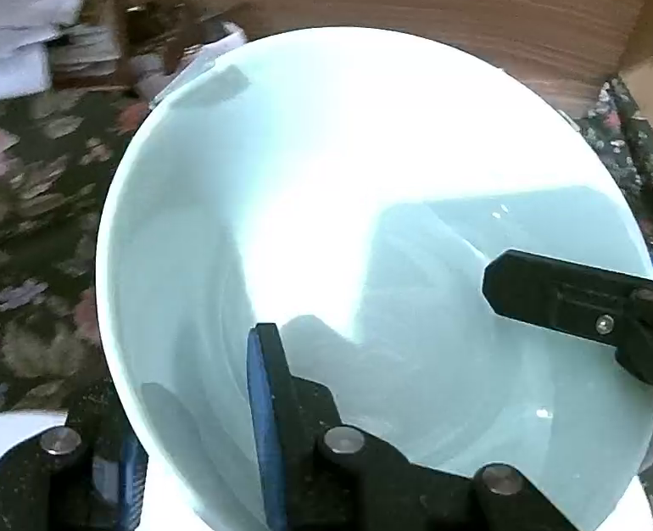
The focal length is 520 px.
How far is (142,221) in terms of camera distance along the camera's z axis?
0.346 feet

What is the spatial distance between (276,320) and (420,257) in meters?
0.05

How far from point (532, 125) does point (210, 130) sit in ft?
0.32

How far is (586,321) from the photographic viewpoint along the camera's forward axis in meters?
0.12

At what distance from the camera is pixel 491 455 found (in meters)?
0.14

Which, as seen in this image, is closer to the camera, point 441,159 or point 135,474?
point 135,474

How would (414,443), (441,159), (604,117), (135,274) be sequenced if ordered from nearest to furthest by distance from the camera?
(135,274) < (414,443) < (441,159) < (604,117)

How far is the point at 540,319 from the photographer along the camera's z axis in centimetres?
13.3

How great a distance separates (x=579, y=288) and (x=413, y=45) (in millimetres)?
82

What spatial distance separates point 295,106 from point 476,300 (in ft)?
0.27

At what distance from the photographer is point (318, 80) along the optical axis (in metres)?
0.14

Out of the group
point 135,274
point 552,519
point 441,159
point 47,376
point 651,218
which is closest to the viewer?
point 552,519

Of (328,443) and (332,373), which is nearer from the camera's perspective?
(328,443)

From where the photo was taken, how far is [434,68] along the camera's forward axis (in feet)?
0.48

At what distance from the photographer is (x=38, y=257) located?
0.27 m

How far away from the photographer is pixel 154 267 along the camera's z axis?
0.361ft

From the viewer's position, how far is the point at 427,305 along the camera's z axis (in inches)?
6.24

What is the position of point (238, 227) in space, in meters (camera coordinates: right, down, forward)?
(-0.024, -0.010, 0.142)

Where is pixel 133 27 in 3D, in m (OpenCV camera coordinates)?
(-0.121, -0.156, 0.297)

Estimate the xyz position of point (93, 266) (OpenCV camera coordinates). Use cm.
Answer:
(-13.3, 0.2, 27.9)

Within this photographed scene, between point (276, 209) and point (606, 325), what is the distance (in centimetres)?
9.8

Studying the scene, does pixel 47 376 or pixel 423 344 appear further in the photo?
pixel 47 376

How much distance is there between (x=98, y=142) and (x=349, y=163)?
14.4cm
